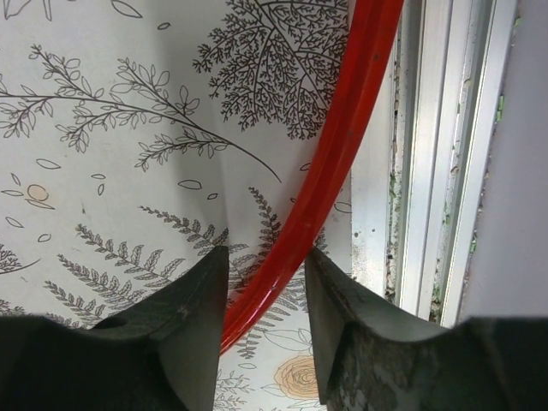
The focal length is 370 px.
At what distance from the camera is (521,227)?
0.15 m

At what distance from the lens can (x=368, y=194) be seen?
0.479 ft

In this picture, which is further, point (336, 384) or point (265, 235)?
point (265, 235)

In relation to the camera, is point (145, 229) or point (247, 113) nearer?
point (247, 113)

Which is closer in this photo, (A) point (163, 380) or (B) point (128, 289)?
(A) point (163, 380)

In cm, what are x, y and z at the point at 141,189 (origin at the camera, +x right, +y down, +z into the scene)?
(-5.0, -0.6, 13.8)

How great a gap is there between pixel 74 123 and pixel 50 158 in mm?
18

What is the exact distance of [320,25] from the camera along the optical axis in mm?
111

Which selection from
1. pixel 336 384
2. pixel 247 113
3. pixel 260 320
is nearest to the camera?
pixel 336 384

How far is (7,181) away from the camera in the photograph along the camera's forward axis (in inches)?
5.32

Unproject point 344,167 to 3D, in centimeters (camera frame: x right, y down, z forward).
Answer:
(2.4, -1.3, 12.8)

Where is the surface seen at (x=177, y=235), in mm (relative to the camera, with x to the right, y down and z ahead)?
(-39, 12, 150)

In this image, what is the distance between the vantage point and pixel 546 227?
14.7cm

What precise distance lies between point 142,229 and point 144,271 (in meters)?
0.02

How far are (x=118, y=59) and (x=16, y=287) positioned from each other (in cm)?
11.7

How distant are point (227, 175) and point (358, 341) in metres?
0.09

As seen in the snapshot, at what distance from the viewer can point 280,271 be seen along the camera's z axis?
15.0 centimetres

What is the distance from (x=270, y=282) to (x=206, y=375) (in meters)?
0.06

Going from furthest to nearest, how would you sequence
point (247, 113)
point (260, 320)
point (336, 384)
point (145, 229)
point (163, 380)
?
point (260, 320) → point (145, 229) → point (247, 113) → point (336, 384) → point (163, 380)

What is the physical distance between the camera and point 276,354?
190 millimetres

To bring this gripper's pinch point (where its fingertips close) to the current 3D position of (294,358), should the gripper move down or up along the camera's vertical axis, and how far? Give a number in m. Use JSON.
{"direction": "down", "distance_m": 0.060}

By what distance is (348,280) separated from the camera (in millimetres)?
105

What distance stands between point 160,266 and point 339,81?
0.341 feet

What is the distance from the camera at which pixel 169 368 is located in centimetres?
6.3

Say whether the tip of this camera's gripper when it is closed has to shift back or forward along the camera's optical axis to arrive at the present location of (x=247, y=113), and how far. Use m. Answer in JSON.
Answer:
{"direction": "back", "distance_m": 0.025}

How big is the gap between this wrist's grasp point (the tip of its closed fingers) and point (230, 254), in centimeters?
1.6

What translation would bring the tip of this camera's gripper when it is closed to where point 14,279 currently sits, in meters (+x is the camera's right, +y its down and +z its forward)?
(-0.112, 0.013, 0.011)
